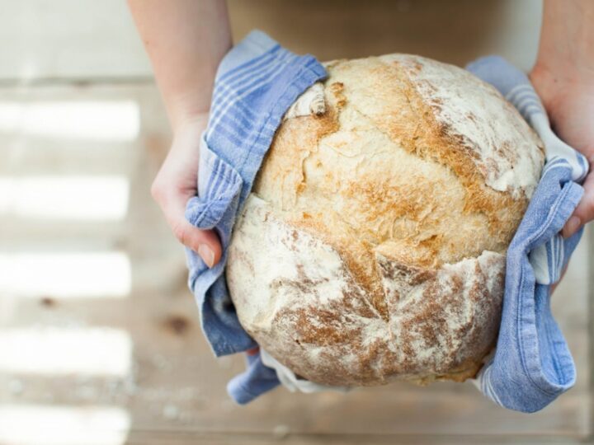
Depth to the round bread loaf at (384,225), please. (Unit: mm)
~682 mm
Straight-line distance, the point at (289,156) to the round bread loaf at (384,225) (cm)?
~8.4 cm
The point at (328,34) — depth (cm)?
~97.8 cm
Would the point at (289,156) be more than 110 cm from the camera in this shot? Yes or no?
no
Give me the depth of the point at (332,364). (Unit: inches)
~27.9 in
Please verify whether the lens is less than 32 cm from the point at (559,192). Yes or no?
no
